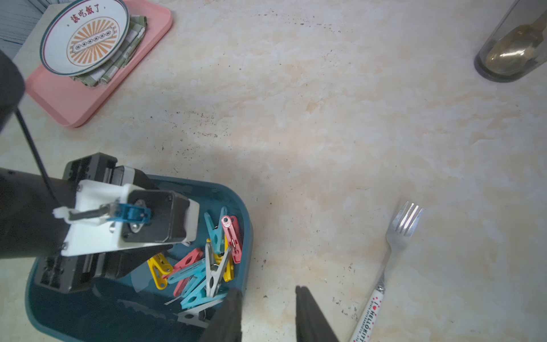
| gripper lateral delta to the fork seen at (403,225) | right by 0.151 m |
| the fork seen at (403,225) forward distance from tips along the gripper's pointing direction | 0.112 m |
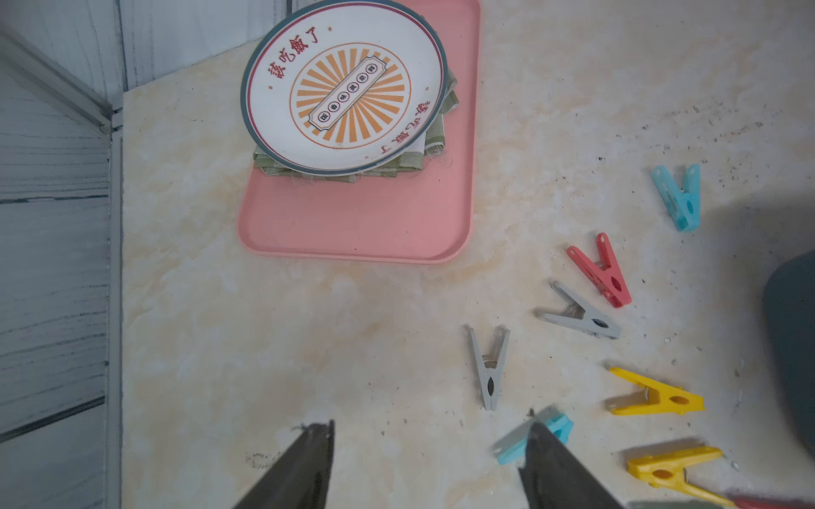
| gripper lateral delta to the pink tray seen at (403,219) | left by 0.011 m |
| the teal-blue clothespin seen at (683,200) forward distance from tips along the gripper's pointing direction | 0.162 m |
